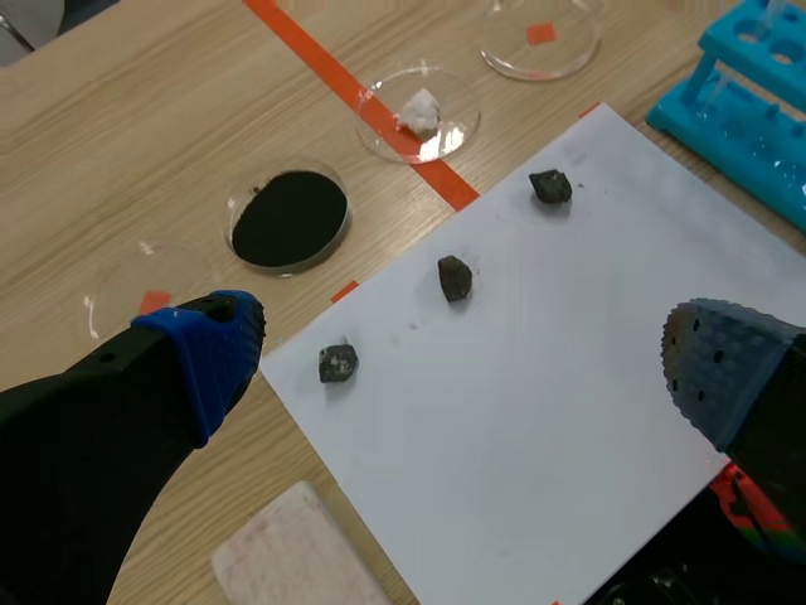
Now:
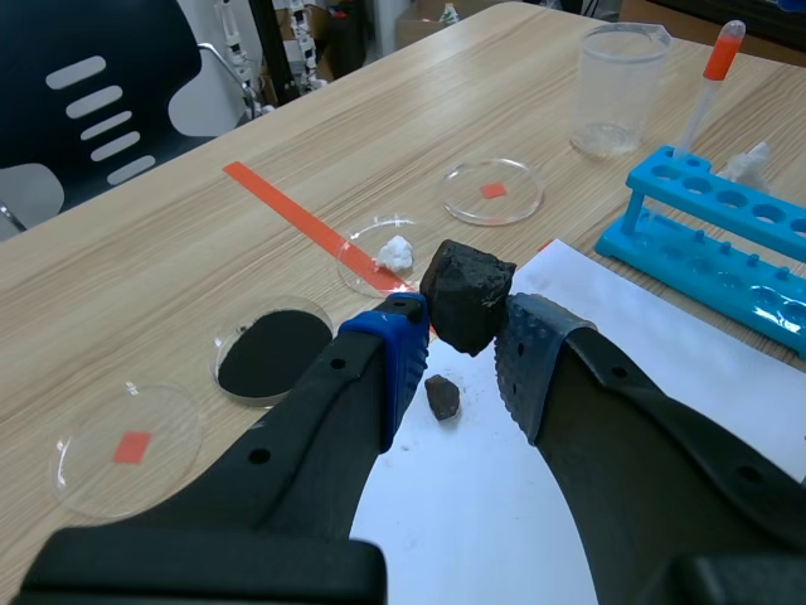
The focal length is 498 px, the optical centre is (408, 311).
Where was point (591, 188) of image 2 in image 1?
[657, 36]
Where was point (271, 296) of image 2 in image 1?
[283, 155]
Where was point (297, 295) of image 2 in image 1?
[312, 154]
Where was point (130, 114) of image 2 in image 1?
out of view
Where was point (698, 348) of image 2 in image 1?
[734, 246]
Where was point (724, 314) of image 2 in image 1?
[774, 209]
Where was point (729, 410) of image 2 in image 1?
hidden
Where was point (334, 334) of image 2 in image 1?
[349, 202]
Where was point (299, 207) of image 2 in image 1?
[316, 44]
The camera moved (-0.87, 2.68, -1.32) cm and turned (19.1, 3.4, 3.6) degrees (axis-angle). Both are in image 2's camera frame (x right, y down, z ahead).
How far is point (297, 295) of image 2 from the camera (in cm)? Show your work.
In image 1: (312, 154)
Lens distortion: small
With the camera's turn undone = (312, 154) rotated by (-19.1, -3.4, -3.6) degrees = (281, 331)
Shift in y = 331 - 295 = 36 px
Pixels from centre = 331 - 311 = 20 px
Depth = (focal length * move down - pixels from centre * move ahead) / shift = (498 * 2.68 - 20 * (-1.32)) / 36 = (1334.64 - (-26.4)) / 36 = 1361.04 / 36 = 37.8 cm
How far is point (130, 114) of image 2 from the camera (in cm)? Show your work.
In image 1: out of view, so can't triangulate
Depth: about 100.4 cm
